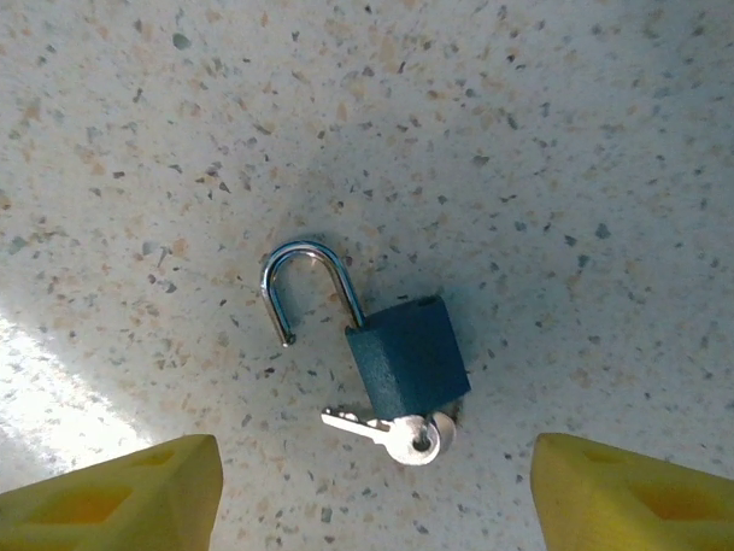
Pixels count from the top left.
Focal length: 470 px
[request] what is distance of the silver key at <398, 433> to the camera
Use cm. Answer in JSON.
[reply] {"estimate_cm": 11.8}
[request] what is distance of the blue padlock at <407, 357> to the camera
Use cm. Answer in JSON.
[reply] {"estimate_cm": 11.0}
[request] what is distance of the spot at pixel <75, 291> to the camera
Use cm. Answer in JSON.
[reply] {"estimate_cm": 10.7}
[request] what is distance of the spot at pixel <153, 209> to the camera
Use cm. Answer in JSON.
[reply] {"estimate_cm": 10.6}
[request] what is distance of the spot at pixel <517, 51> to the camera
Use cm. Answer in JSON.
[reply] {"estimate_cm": 11.0}
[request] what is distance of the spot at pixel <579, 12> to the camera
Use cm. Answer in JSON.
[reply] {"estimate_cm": 11.1}
